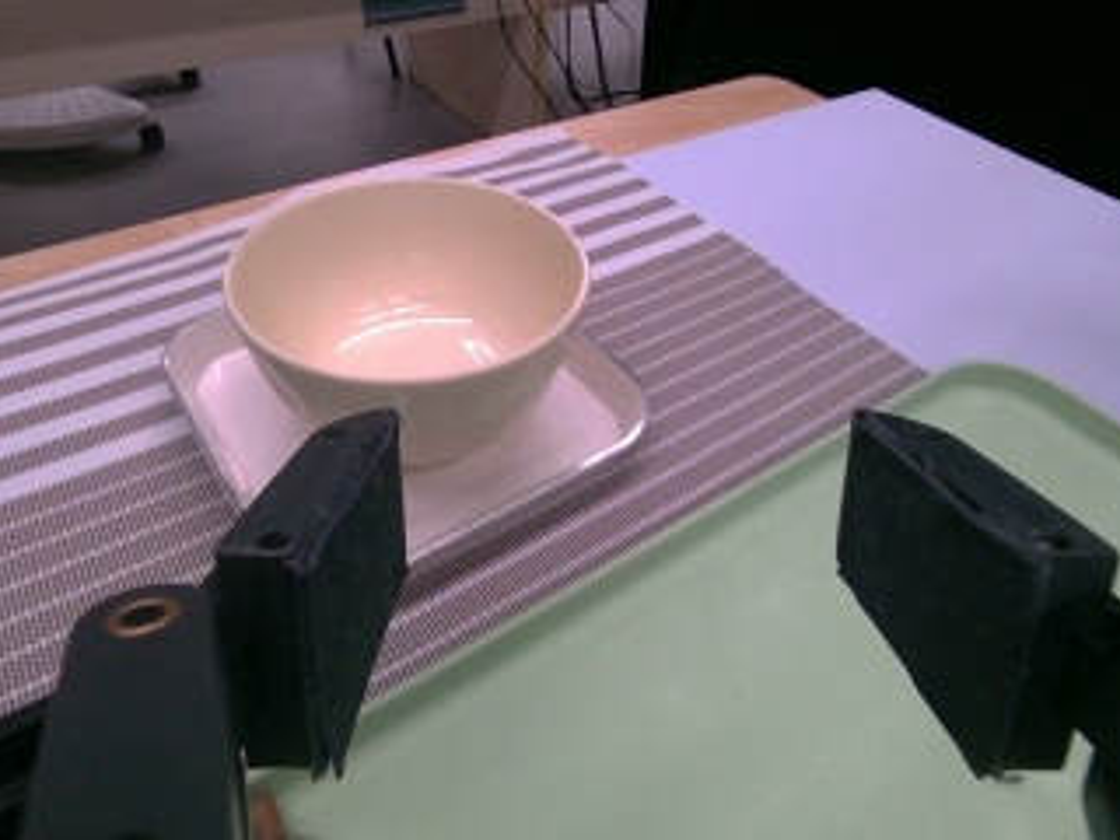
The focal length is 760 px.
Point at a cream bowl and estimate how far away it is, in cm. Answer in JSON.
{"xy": [404, 285], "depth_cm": 30.9}
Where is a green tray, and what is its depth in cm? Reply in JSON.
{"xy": [687, 708], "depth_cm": 22.2}
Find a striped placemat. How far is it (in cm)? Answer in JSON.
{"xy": [15, 495], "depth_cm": 26.2}
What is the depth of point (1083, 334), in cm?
37.1
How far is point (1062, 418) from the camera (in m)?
0.318
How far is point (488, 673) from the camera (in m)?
0.225
